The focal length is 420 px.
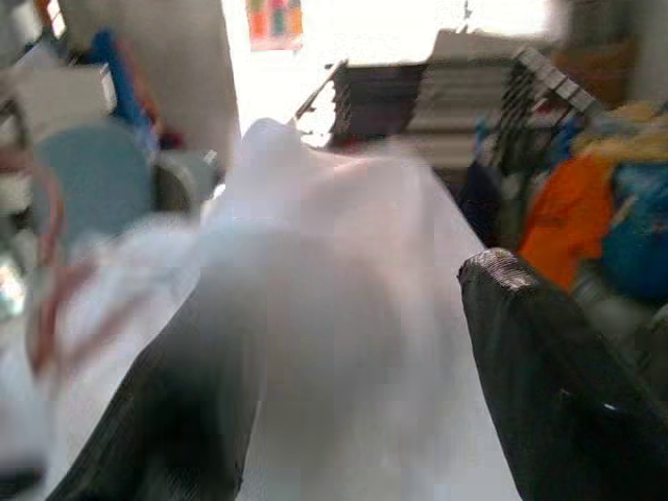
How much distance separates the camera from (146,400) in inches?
2.40

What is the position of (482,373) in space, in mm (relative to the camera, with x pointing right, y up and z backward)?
(30, -26, -86)

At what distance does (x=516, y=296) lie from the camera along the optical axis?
7.3cm

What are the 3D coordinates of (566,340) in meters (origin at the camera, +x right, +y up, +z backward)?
(0.035, -0.014, -0.063)

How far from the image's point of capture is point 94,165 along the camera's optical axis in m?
0.944

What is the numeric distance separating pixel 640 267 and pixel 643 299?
0.215 feet

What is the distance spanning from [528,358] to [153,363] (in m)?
0.059

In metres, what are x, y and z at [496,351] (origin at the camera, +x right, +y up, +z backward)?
(0.030, -0.020, -0.079)

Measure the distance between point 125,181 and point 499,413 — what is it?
101.9 centimetres

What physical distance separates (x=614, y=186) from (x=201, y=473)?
1088 millimetres

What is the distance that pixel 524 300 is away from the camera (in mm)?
71

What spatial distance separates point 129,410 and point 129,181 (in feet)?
3.292

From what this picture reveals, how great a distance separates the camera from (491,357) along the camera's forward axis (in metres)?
0.081

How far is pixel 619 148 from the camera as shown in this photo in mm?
936

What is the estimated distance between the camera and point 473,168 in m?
0.710

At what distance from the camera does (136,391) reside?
6.1 cm

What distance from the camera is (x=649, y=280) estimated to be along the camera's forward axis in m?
0.840
